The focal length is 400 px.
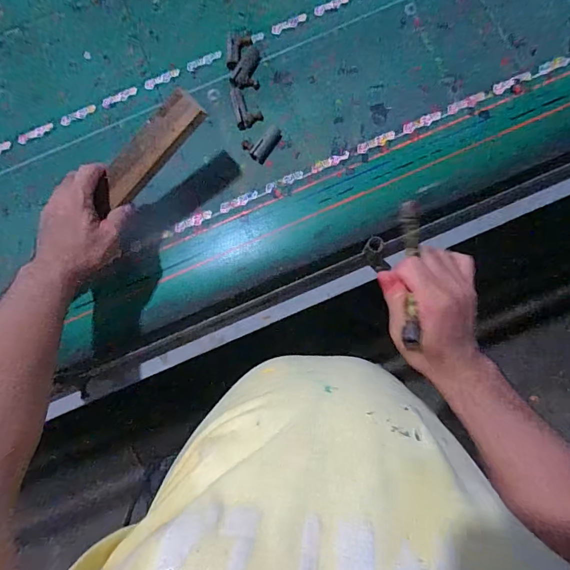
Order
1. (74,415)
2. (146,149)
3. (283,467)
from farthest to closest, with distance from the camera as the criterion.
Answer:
(74,415), (146,149), (283,467)

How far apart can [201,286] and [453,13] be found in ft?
1.97

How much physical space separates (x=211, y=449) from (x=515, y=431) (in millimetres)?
285

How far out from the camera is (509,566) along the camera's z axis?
21.2 cm

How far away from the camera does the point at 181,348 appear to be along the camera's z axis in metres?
0.61

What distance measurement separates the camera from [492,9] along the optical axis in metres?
0.64

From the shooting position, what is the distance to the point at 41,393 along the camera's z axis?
0.39 m

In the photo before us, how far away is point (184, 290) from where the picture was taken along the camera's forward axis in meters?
0.61

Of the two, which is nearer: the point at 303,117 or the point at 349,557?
the point at 349,557

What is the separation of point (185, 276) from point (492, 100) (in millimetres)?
544

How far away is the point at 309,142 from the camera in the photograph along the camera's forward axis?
0.62 m

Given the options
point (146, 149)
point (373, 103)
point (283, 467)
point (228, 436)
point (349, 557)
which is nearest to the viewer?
point (349, 557)

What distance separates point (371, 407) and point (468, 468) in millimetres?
84

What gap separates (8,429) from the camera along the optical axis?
347 mm

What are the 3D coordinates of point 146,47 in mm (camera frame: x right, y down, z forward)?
(-235, -402, 670)

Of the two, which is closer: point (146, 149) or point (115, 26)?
point (146, 149)

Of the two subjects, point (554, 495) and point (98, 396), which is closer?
point (554, 495)

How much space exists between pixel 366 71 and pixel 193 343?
0.51 meters

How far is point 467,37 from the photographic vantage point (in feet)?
2.09

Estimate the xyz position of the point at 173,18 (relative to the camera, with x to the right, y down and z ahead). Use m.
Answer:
(-0.190, -0.454, 0.674)

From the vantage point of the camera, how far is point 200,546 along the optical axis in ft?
0.73

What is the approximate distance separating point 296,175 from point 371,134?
0.13 metres

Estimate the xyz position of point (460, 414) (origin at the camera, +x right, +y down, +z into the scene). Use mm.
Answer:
(171, 126, 386)
